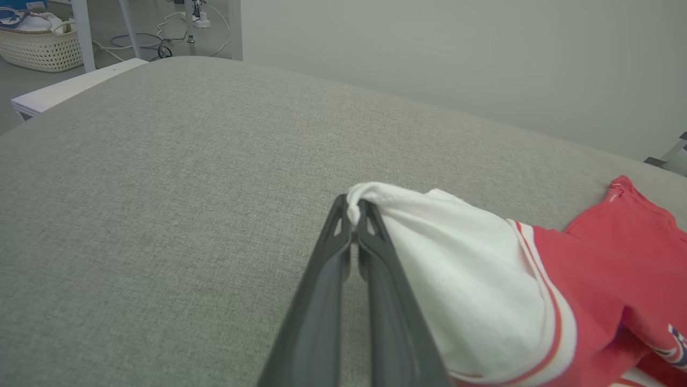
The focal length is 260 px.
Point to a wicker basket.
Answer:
[37,45]

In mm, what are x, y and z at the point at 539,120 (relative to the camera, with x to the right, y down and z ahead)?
(499, -164, 656)

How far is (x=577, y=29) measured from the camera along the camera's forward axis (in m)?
0.52

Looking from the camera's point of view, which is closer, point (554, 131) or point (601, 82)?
point (601, 82)

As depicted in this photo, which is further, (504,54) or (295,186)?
(504,54)

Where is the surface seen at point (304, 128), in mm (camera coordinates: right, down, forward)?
(-43, -60, 282)

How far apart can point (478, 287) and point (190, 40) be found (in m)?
1.82

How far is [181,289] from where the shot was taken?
15.2cm

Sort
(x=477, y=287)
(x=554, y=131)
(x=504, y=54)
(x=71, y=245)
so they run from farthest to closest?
(x=554, y=131) > (x=504, y=54) > (x=71, y=245) > (x=477, y=287)

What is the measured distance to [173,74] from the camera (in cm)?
33.9

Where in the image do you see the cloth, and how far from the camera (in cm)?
(354,206), 9.2 cm

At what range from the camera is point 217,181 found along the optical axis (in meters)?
0.21

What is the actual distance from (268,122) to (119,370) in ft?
0.74

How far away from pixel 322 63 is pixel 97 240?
0.59 metres

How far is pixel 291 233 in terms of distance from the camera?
0.19 m

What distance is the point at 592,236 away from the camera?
23.7 cm

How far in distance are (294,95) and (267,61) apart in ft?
1.29

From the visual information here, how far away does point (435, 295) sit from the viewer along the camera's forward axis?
101 mm

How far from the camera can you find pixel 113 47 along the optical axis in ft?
3.89
